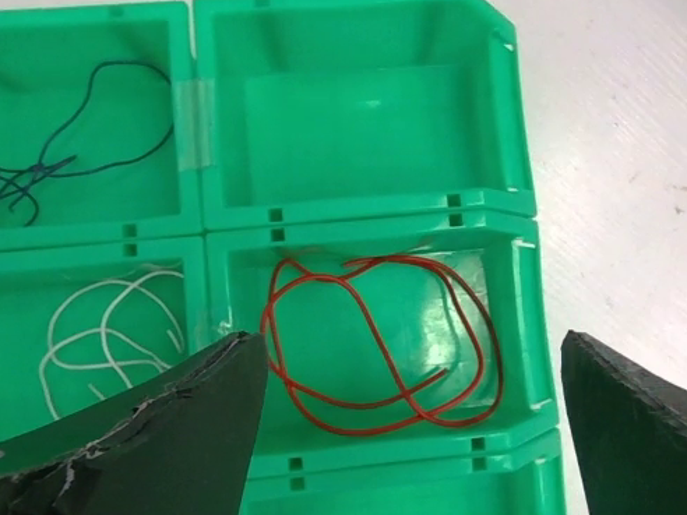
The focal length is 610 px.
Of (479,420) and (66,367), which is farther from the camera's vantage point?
(66,367)

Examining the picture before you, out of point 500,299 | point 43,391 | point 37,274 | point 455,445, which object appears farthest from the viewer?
point 43,391

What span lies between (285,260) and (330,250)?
0.04 meters

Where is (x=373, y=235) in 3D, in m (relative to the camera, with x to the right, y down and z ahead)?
(0.016, -0.011, 0.301)

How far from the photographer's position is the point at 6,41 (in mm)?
335

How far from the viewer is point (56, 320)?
0.38m

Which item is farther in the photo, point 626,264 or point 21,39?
point 626,264

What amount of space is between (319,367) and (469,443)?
114mm

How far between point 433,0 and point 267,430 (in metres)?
0.25

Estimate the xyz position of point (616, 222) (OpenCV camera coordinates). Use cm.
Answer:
(17.7, -2.3, 37.5)

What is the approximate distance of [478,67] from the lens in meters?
0.36

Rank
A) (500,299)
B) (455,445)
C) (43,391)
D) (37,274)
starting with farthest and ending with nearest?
(43,391), (500,299), (37,274), (455,445)

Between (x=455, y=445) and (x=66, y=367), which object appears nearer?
(x=455, y=445)

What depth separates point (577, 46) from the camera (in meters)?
0.39

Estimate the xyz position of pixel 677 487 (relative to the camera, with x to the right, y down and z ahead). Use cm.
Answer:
(4.6, 3.2, 7.7)

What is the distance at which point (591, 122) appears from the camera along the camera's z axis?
0.38 m

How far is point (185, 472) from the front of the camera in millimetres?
102

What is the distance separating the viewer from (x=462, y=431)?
11.57 inches

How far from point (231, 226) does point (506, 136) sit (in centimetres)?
16.2

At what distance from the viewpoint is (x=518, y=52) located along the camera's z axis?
39.0 centimetres

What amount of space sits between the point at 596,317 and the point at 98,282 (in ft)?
1.00

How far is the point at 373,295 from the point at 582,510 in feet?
0.61

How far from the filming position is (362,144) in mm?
384
